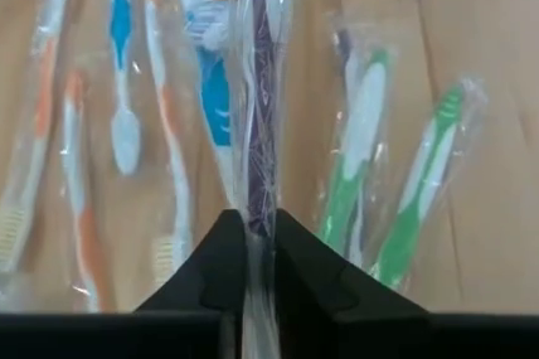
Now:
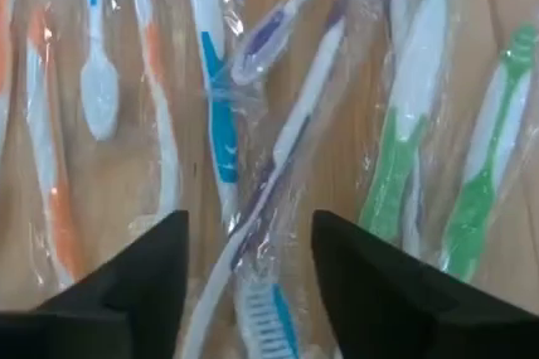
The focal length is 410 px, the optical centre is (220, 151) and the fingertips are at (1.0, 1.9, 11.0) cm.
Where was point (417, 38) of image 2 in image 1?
[363, 99]
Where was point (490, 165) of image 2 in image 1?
[418, 200]
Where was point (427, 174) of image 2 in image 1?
[369, 206]
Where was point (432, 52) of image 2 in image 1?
[374, 111]
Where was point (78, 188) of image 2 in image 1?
[101, 212]
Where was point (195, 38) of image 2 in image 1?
[198, 96]
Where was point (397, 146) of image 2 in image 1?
[344, 184]
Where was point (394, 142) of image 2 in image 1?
[342, 181]
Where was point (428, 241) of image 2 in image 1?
[367, 258]
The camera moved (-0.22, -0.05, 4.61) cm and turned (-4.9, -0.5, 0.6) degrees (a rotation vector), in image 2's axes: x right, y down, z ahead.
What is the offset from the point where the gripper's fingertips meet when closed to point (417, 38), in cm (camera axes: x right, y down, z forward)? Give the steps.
Same point in image 1: (363, 99)
Lens distortion: small
Corrected for the turn = (363, 99) rotated by (4.9, 0.5, -0.6) degrees = (368, 61)
Parallax in x = 368 − 417 = -49 px
Pixels from centre = 368 − 220 = 148 px
Depth = (focal length × move right − pixels from centre × move ahead) / parallax = (410 × (-0.22) − 148 × 4.61) / (-49) = (-90.2 − 682.28) / (-49) = -772.48 / (-49) = 15.8 cm
Right of the camera = (x − centre x) × depth / focal length = (417 − 220) × 15.8 / 410 = 7.6 cm
Down from the camera = (y − centre y) × depth / focal length = (38 − 151) × 15.8 / 410 = -4.4 cm
Offset = (right, down, depth) − fingertips = (7.6, -4.4, 15.8) − (1.0, 1.9, 11.0) = (6.6, -6.3, 4.8) cm
Would the fingertips close on that exact spot? no
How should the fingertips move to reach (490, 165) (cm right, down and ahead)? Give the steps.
Same point in image 1: (418, 200)
Lens distortion: small
Corrected for the turn = (418, 200) rotated by (4.9, 0.5, -0.6) degrees = (421, 163)
Parallax in x = 421 − 490 = -69 px
Pixels from centre = 421 − 220 = 201 px
Depth = (focal length × move right − pixels from centre × move ahead) / parallax = (410 × (-0.22) − 201 × 4.61) / (-69) = (-90.2 − 926.61) / (-69) = -1016.81 / (-69) = 14.7 cm
Right of the camera ≈ 9.8 cm
Down from the camera ≈ 0.5 cm
Offset = (right, down, depth) − fingertips = (9.8, 0.5, 14.7) − (1.0, 1.9, 11.0) = (8.8, -1.4, 3.7) cm
Would the fingertips close on that exact spot? no
